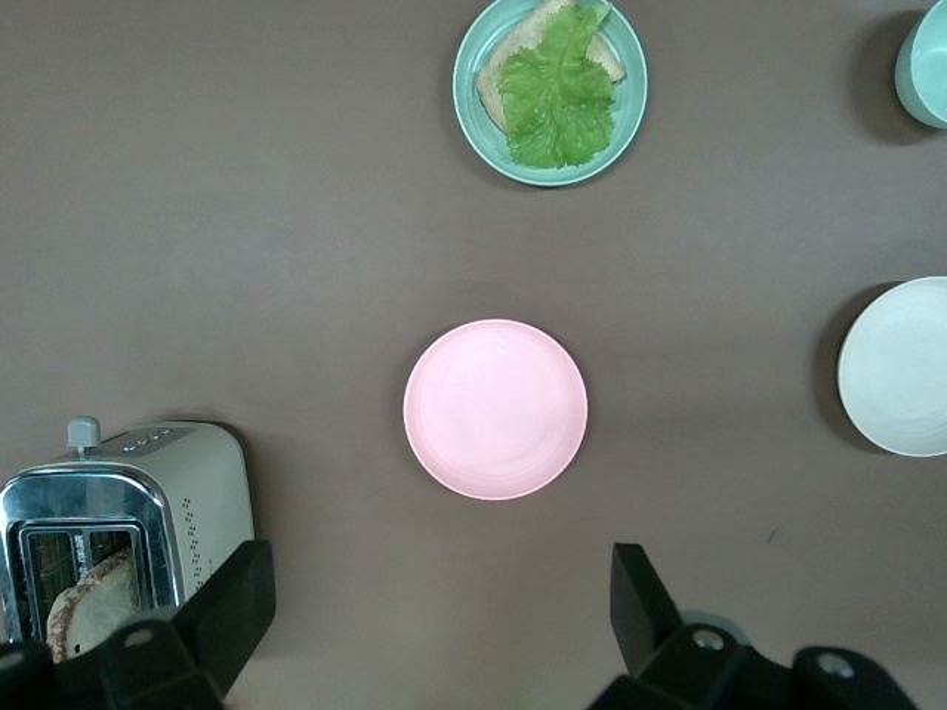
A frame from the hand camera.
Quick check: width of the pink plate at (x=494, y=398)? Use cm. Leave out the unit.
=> 20.1
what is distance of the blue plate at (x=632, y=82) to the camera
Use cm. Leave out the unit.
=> 58.7
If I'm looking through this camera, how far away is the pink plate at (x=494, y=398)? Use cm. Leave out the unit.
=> 64.5
